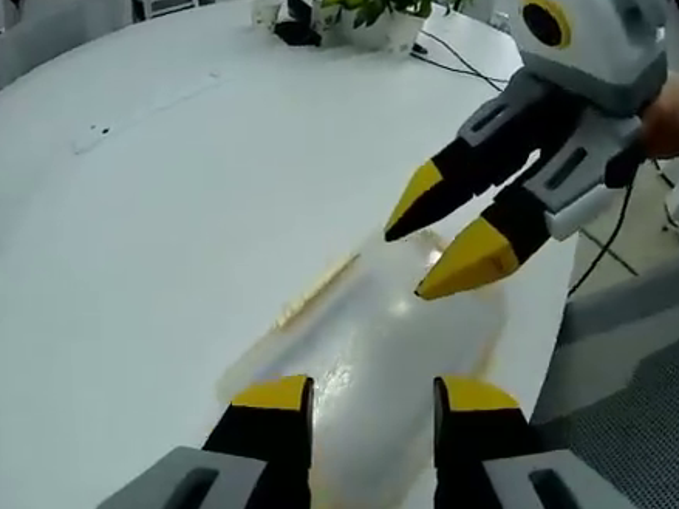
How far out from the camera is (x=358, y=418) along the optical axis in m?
0.211

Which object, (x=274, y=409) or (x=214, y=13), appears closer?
(x=274, y=409)

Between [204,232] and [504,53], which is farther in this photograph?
[504,53]

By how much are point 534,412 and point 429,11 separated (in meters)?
0.775

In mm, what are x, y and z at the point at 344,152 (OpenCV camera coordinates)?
(4, -122, 381)

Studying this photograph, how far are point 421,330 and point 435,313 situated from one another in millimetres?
22

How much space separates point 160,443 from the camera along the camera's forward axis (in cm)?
17.4

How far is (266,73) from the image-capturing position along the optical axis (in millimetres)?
489

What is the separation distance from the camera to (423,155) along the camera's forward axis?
15.95 inches

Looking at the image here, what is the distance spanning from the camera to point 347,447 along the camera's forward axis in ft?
0.647

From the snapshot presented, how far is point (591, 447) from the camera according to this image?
0.168 meters

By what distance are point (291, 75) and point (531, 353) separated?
536 millimetres

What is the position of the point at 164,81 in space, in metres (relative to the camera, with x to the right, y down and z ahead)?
(-0.307, -0.282, 0.442)

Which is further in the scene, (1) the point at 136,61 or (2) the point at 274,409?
(1) the point at 136,61

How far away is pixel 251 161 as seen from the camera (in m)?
0.349

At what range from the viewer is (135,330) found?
8.61 inches

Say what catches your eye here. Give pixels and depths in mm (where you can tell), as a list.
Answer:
- grey chair (644, 386)
- yellow latch (319, 290): 270 mm
- container (381, 376): 232 mm
- white table (118, 200): 288 mm

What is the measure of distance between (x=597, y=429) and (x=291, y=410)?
259 millimetres
